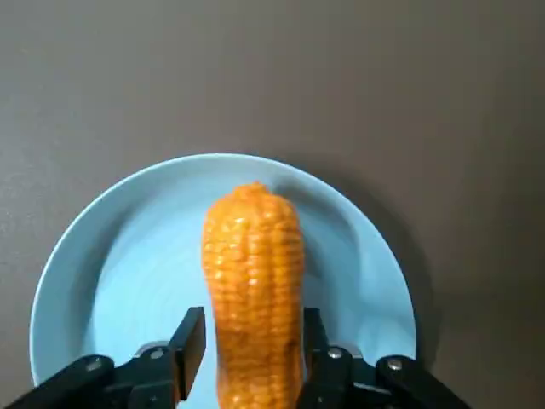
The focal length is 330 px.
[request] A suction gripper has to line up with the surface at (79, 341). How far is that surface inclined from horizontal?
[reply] approx. 16°
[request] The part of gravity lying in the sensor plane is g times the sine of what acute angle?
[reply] approx. 3°
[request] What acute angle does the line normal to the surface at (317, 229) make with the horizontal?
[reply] approx. 75°
